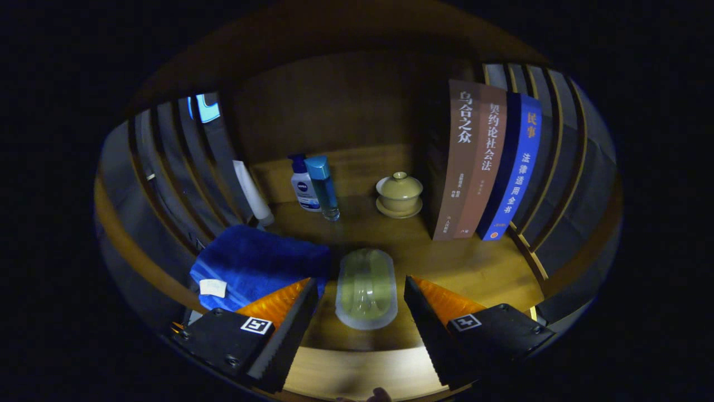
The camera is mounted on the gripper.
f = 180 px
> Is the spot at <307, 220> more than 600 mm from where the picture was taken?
No
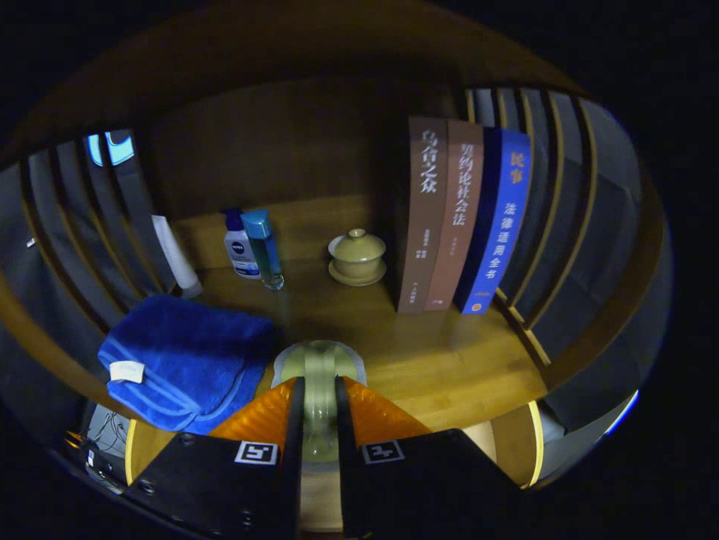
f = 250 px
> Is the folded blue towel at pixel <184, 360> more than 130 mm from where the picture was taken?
Yes
